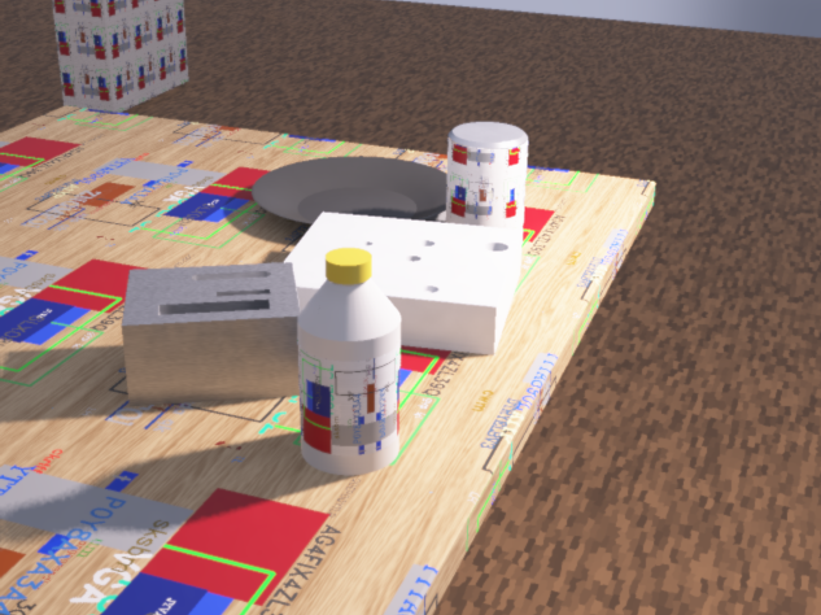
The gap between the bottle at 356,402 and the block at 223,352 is 4.8 cm.
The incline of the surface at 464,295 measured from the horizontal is 0°.
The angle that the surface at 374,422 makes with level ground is 90°.
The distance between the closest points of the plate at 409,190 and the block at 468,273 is 1.3 cm.
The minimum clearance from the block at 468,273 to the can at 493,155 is 3.0 cm.
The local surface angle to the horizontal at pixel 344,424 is 90°.
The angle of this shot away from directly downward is 65°.
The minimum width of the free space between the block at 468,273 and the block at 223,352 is 0.4 cm.
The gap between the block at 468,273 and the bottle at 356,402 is 12.5 cm.
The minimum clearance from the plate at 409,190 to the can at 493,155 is 0.4 cm.
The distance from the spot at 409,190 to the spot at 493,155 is 20.1 cm.
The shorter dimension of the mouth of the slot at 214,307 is 1.7 cm.
